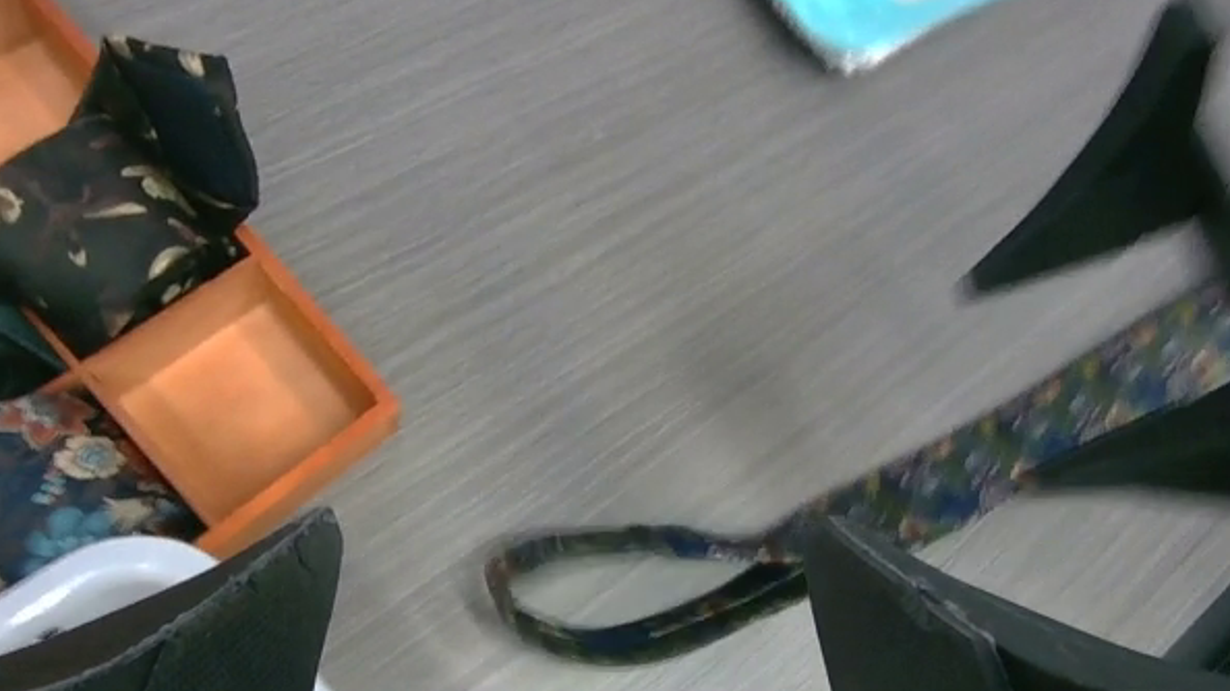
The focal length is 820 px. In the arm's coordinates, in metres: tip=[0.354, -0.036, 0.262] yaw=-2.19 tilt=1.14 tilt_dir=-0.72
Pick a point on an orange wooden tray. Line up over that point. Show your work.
Orange wooden tray: at (245, 394)
Spot straight below the gripper: (471, 597)
Error right in the picture ≈ -0.107 m
Error up in the picture ≈ 0.091 m
Picture right, in the arm's axes = (cos(yaw), sin(yaw)) = (cos(-2.19), sin(-2.19)) = (-0.580, -0.814)
Picture up, in the arm's axes = (-sin(yaw), cos(yaw)) = (0.814, -0.580)
Move = error right × picture right + error up × picture up = -0.107 × (-0.580, -0.814) + 0.091 × (0.814, -0.580) = (0.136, 0.034) m
New position = tip + move = (0.354, -0.036) + (0.136, 0.034) = (0.490, -0.002) m
Length of the move = √(0.136² + 0.034²) = 0.140 m
Already lined up (within 0.02 m)? 0.140 ≥ 0.02, so no
